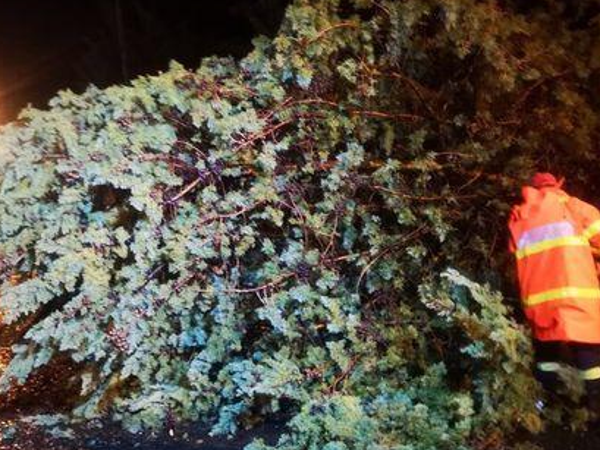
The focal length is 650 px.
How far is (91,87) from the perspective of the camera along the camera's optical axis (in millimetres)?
4811

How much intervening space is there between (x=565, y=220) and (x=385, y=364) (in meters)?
1.40

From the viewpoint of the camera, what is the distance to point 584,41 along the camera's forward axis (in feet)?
16.1

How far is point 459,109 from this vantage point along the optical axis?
15.6ft

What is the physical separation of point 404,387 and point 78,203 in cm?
245

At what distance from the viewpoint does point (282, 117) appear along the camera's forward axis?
4455mm

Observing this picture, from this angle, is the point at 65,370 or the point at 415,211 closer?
the point at 415,211

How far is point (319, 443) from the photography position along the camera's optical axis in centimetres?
354

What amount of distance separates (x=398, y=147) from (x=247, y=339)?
1.73m

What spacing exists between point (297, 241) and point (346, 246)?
13.8 inches

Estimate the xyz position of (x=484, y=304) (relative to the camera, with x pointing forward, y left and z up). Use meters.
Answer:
(3.88, -1.10, -0.47)

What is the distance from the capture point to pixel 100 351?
4.21m

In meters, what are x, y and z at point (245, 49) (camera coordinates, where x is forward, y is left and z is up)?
(9.42, 0.77, 2.50)

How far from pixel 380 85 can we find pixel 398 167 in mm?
649

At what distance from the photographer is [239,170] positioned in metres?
4.45

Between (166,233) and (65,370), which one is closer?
(166,233)

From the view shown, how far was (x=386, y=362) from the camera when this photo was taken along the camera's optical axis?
4155mm

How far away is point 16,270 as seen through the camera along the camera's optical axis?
4390 mm

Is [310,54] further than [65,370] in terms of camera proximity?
No

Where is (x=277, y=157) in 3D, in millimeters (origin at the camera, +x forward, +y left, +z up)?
(4544, 153, 465)

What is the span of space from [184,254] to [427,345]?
5.63 ft
